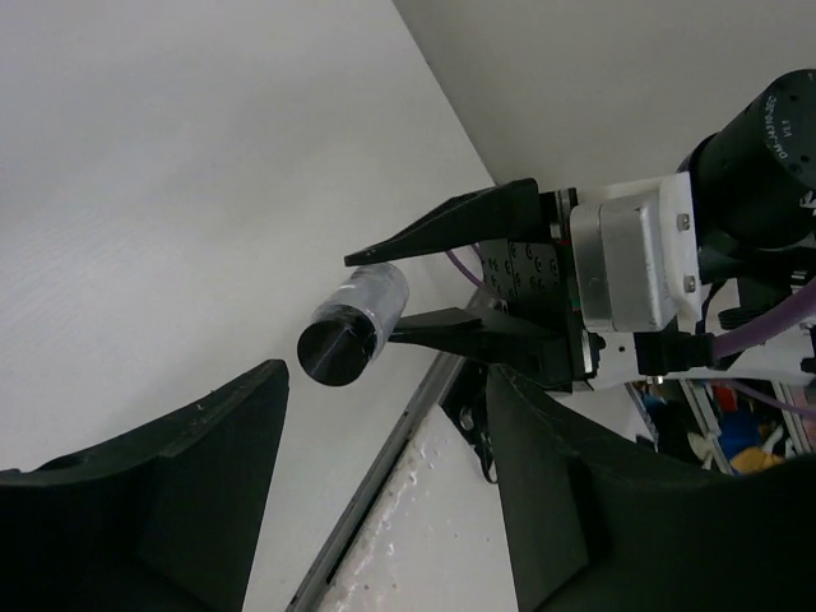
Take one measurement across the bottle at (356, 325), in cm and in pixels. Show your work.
Real span ≈ 3.3 cm
Opposite edges: (328, 298), (382, 349)
Span in pixels = √((382 − 328)² + (349 − 298)²) = 74 px
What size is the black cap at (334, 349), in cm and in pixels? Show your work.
Real span ≈ 3.4 cm
Opposite edges: (309, 375), (366, 317)
Span in pixels = √((366 − 309)² + (375 − 317)²) = 81 px
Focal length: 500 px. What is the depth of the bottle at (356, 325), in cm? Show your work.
Depth = focal length × real span / span in pixels = 500 × 3.3 / 74 = 22.3 cm
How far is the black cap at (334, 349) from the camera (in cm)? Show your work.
Depth = focal length × real span / span in pixels = 500 × 3.4 / 81 = 21.0 cm
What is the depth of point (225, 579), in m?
0.099
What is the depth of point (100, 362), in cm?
32.8
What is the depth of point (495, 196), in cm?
21.1
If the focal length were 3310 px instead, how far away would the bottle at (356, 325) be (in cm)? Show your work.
Depth = focal length × real span / span in pixels = 3310 × 3.3 / 74 = 147.6 cm
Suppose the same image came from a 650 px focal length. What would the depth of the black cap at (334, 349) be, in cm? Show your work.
Depth = focal length × real span / span in pixels = 650 × 3.4 / 81 = 27.3 cm
